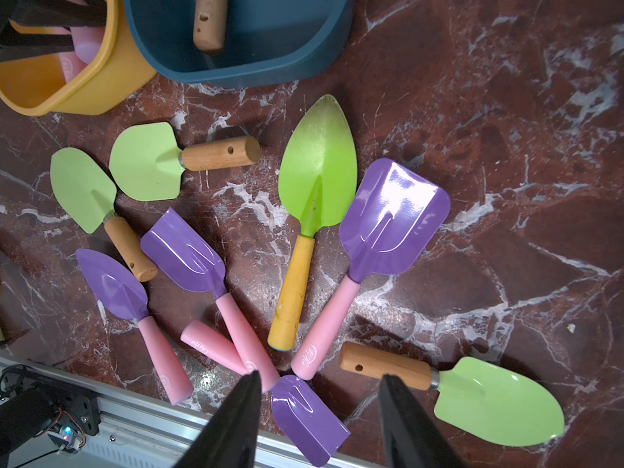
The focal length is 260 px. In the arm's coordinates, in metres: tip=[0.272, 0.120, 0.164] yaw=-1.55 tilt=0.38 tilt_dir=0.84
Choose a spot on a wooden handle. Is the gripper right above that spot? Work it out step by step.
Wooden handle: at (362, 359)
Going straight down, the gripper lands at: (367, 261)
Gap right in the image ≈ 0.001 m
Gap up in the image ≈ -0.077 m
Image right, in the arm's axes = (cos(yaw), sin(yaw)) = (cos(-1.55), sin(-1.55)) = (0.021, -1.000)
Image up, in the arm's axes = (-sin(yaw), cos(yaw)) = (1.000, 0.021)
Move = gap right · image right + gap up · image up = 0.001 · (0.021, -1.000) + (-0.077) · (1.000, 0.021) = (-0.077, -0.003) m
New position = tip + move = (0.272, 0.120) + (-0.077, -0.003) = (0.195, 0.117) m
Length of the move = √((-0.077)² + (-0.003)²) = 0.077 m
Lined up (within 0.02 m)? 0.077 ≥ 0.02, so no
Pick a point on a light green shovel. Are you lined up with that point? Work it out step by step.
Light green shovel: at (491, 402)
Going straight down, the gripper lands at: (367, 261)
Gap right in the image ≈ 0.115 m
Gap up in the image ≈ -0.114 m
Image right, in the arm's axes = (cos(yaw), sin(yaw)) = (cos(-1.55), sin(-1.55)) = (0.021, -1.000)
Image up, in the arm's axes = (-sin(yaw), cos(yaw)) = (1.000, 0.021)
Move = gap right · image right + gap up · image up = 0.115 · (0.021, -1.000) + (-0.114) · (1.000, 0.021) = (-0.112, -0.117) m
New position = tip + move = (0.272, 0.120) + (-0.112, -0.117) = (0.160, 0.003) m
Length of the move = √((-0.112)² + (-0.117)²) = 0.162 m
Lined up (within 0.02 m)? 0.162 ≥ 0.02, so no
